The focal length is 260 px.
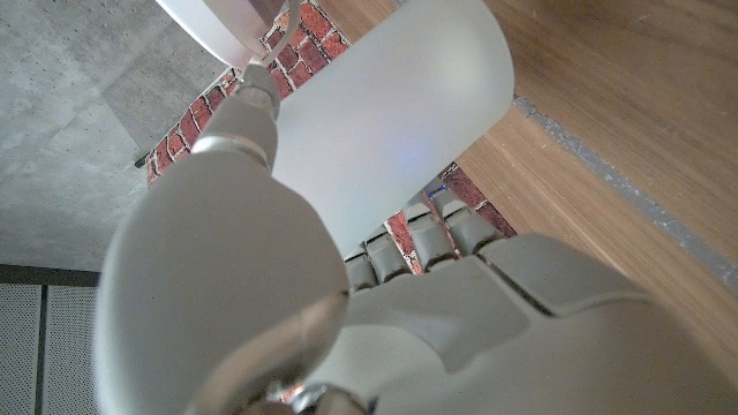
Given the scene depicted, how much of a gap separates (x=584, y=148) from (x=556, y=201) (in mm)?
94

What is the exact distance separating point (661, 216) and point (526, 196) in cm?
16.0

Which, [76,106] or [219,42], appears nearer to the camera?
[219,42]

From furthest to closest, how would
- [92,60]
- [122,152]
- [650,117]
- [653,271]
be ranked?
[122,152], [92,60], [653,271], [650,117]

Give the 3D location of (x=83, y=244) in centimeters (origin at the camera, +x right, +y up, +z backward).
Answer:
(-122.8, -12.3, -112.6)

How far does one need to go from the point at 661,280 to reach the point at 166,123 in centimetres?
127.4

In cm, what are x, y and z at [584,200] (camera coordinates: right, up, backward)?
(21.5, 1.3, -25.0)

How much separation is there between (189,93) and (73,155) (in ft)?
1.398

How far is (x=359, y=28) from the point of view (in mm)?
580

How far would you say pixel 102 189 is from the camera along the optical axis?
100.0 cm

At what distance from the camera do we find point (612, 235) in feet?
0.799

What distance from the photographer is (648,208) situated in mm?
193

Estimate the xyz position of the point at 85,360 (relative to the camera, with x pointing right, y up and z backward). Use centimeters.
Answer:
(-119.9, -58.0, -111.0)

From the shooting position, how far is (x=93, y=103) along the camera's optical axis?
2.636 ft

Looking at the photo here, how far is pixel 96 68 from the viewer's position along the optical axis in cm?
75.0

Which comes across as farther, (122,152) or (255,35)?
(122,152)

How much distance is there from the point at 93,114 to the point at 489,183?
1.174 metres

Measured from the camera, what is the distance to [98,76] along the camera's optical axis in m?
0.765

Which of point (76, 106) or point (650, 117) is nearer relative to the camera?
point (650, 117)

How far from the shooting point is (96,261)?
1222 mm

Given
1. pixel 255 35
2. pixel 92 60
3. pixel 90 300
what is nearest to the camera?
pixel 255 35

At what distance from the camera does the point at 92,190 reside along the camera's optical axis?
98.7cm

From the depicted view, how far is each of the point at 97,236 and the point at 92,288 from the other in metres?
0.282
